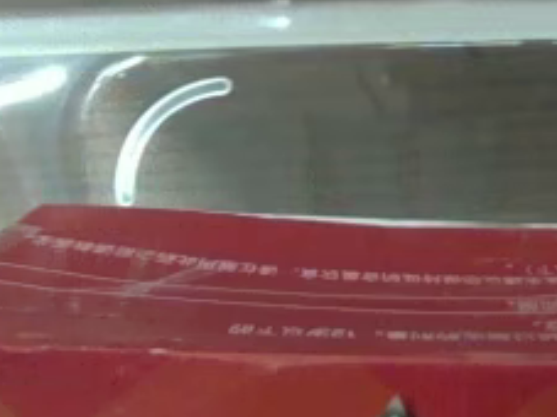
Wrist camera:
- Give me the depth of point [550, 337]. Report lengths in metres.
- Maybe 0.055 m.
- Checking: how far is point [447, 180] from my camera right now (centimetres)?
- Looks like 14.1 cm.
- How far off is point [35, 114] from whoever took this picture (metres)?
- About 0.155 m from the camera.
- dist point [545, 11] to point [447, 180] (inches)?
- I'd say 1.3 in.
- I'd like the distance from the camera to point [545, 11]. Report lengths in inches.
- Somewhere near 5.1 in.
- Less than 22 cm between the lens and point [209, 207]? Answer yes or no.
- Yes.
